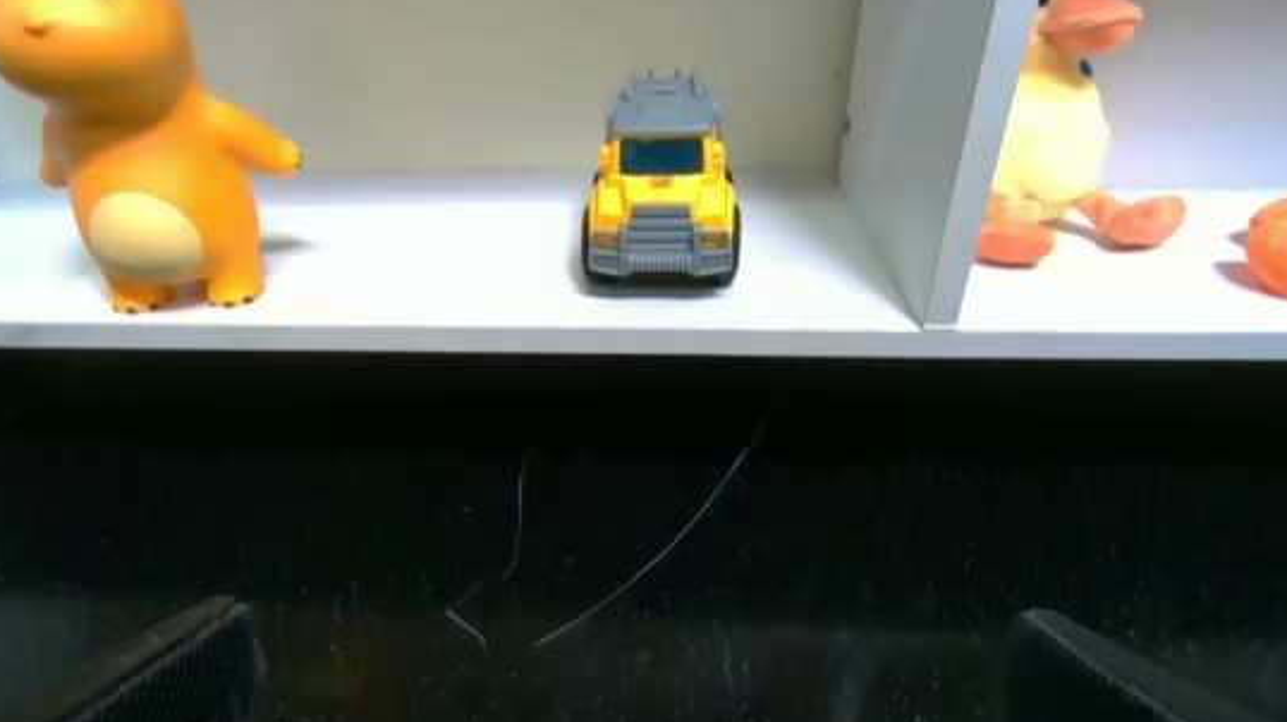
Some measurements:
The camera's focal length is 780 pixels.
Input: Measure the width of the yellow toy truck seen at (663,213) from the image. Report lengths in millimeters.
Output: 55
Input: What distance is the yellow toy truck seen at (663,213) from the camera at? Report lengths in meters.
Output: 0.293
